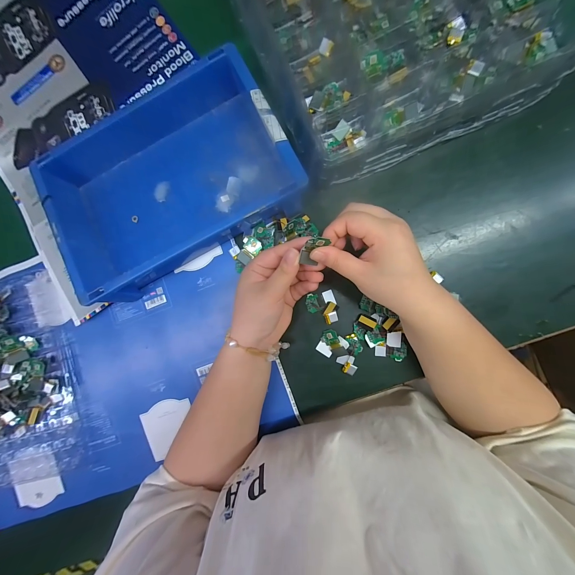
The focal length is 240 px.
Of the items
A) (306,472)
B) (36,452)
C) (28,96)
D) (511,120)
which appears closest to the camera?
(306,472)

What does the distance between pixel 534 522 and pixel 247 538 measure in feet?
0.64

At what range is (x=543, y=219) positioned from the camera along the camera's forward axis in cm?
30.2

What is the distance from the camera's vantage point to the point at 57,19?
39.0 cm

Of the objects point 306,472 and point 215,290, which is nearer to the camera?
point 306,472

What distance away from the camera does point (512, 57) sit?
269mm

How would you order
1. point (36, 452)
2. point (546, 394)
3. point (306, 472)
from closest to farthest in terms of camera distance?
point (306, 472)
point (546, 394)
point (36, 452)

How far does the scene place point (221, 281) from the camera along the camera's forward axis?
0.35 metres

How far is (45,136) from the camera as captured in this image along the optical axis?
400 millimetres

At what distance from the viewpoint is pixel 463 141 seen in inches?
12.38

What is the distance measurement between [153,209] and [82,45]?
1.045 feet

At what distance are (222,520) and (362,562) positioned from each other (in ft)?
0.36

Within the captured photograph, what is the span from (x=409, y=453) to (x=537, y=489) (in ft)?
0.31

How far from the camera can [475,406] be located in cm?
25.8

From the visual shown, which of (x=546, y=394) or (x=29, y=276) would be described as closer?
(x=546, y=394)

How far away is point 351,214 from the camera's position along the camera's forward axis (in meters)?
0.22

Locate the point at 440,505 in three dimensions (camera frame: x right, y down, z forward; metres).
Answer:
(0.106, 0.151, 0.168)

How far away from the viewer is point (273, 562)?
0.518ft

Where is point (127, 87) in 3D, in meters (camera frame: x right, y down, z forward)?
(-0.255, -0.318, 0.385)

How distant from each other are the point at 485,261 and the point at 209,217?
367mm

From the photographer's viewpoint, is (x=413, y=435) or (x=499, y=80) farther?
(x=499, y=80)

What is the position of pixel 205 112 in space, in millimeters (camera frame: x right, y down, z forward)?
(-118, -252, 349)

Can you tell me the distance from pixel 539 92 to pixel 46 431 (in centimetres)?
78.9
